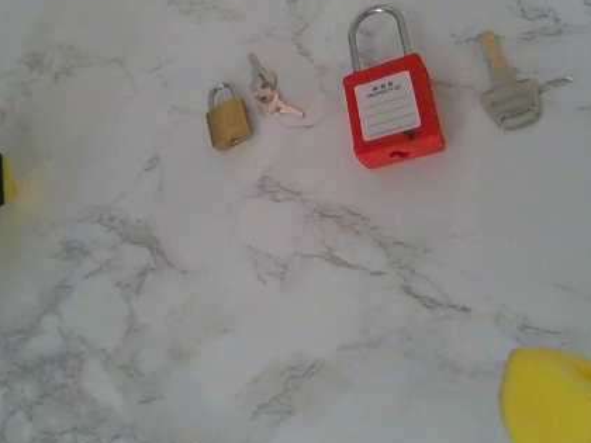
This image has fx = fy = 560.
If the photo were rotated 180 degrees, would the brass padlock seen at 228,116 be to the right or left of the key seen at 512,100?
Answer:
right
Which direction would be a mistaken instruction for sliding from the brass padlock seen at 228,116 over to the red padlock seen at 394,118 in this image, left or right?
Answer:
left
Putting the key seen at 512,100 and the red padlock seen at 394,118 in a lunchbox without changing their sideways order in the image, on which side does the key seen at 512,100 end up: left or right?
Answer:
right
